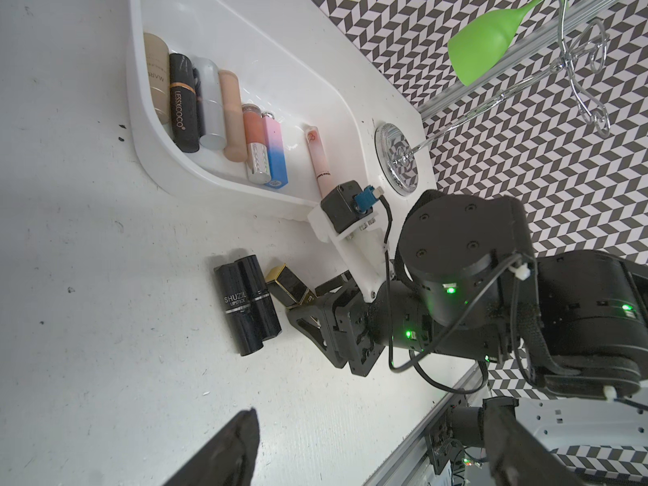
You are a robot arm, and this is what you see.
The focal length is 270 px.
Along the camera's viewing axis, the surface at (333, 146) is 40 cm out.
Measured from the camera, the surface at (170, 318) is 23 cm away.
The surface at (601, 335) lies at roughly 12 cm from the camera.
